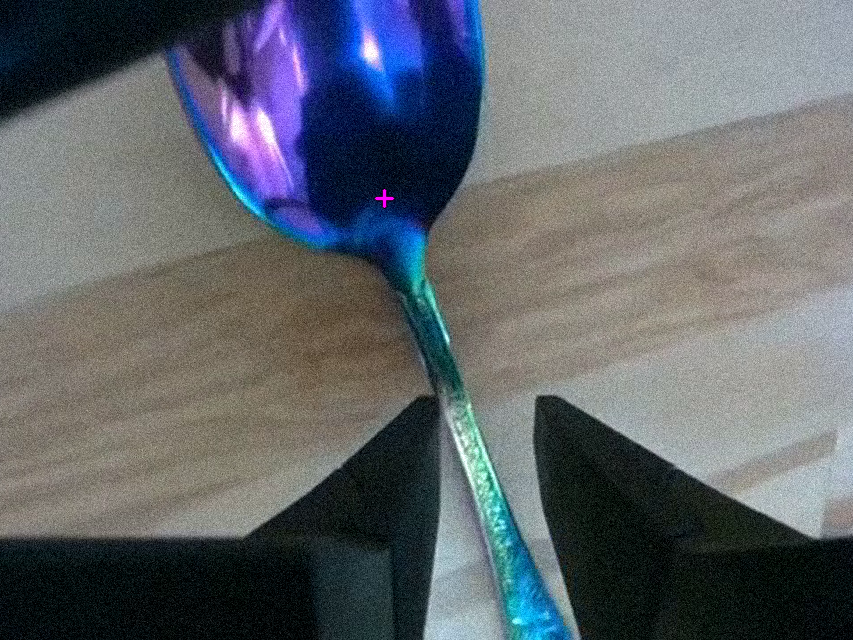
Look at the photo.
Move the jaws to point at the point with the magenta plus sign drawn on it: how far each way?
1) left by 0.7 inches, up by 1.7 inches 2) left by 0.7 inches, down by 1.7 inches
1) left by 0.7 inches, up by 1.7 inches
